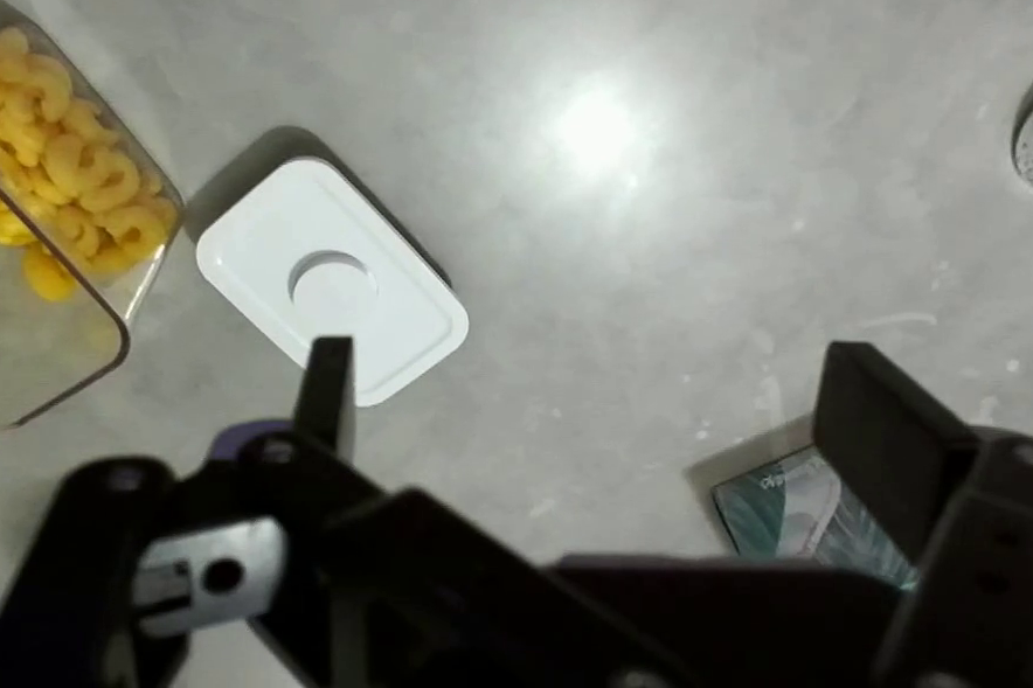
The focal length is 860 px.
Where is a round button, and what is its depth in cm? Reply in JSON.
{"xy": [331, 286], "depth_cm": 50.9}
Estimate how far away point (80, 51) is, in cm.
48.5
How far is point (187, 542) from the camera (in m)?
0.11
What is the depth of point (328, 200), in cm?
49.4
